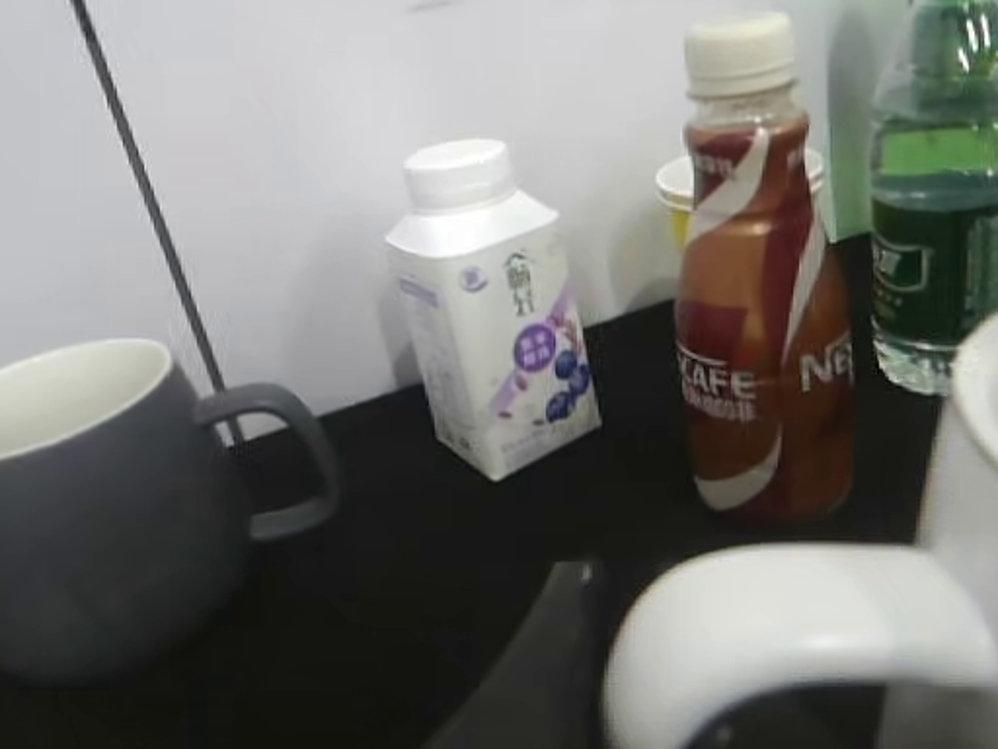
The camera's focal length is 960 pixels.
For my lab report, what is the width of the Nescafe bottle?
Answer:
Best guess: 4.7 cm.
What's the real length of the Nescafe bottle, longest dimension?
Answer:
Estimated 15.5 cm.
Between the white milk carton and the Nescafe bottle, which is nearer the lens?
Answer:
It's the Nescafe bottle.
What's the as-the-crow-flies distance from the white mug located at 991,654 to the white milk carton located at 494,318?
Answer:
approx 29.5 cm
